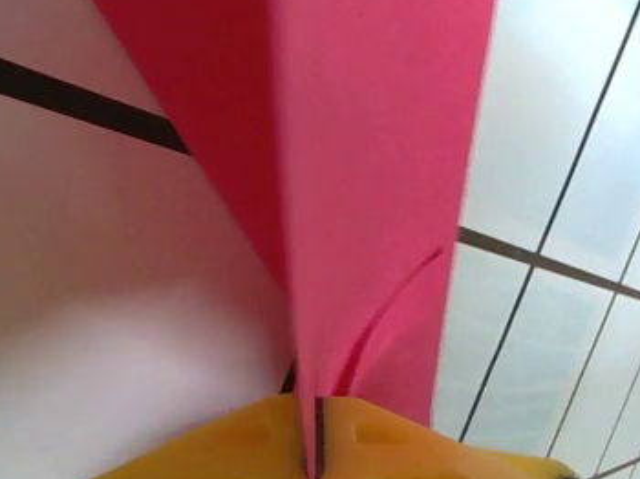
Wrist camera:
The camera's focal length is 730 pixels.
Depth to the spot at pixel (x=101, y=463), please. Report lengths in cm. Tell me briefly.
Maybe 11.8 cm.
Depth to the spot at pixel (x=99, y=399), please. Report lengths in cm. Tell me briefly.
Maybe 11.3 cm.
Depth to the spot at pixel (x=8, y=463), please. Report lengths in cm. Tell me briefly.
Maybe 10.4 cm.
